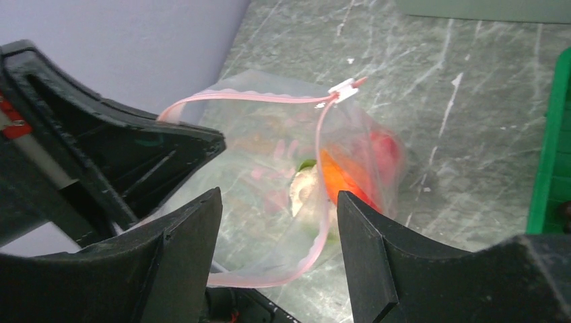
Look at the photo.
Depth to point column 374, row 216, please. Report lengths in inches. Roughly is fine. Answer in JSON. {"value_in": 4}
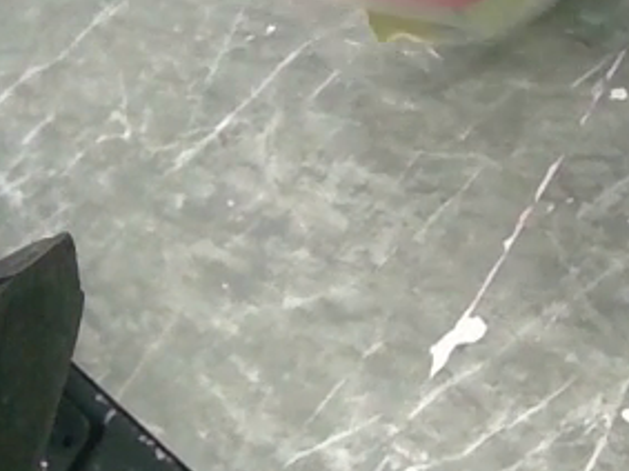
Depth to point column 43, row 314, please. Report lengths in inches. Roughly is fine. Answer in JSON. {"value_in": 6}
